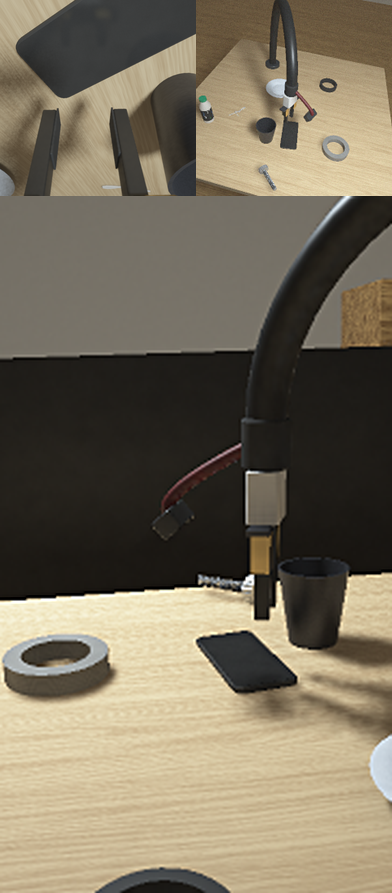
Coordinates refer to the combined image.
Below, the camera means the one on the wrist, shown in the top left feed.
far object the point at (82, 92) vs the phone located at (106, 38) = point at (82, 92)
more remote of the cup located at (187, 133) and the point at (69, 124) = point at (69, 124)
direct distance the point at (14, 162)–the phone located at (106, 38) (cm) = 22.7
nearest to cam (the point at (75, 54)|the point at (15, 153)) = point at (75, 54)
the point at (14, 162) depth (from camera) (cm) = 27.4
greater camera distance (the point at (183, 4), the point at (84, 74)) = point at (84, 74)
